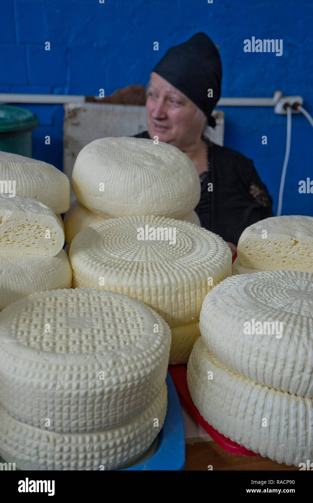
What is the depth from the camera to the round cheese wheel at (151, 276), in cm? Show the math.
Edges: (78, 232), (212, 289)
Physical size parallel to the image plane: about 28.1 cm
Size in the image = sqrt((212 - 78)^2 + (289 - 232)^2) = 146 px
Focal length: about 450 px
Distance = focal length * physical size / size in the image = 450 * 28.1 / 146 = 86.6 cm
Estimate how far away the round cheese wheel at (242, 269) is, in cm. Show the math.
Edges: (235, 258), (259, 272)
Physical size parallel to the image plane: about 6.3 cm
Size in the image = sqrt((259 - 235)^2 + (272 - 258)^2) = 28 px
Distance = focal length * physical size / size in the image = 450 * 6.3 / 28 = 101.2 cm
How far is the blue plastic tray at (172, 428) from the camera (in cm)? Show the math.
Edges: (168, 372), (124, 470)
Physical size parallel to the image plane: about 16.6 cm
Size in the image = sqrt((168 - 124)^2 + (470 - 372)^2) = 107 px
Distance = focal length * physical size / size in the image = 450 * 16.6 / 107 = 69.8 cm
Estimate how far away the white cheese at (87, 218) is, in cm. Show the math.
Edges: (65, 230), (194, 211)
Physical size parallel to the image plane: about 33.6 cm
Size in the image = sqrt((194 - 65)^2 + (230 - 211)^2) = 130 px
Distance = focal length * physical size / size in the image = 450 * 33.6 / 130 = 116.3 cm
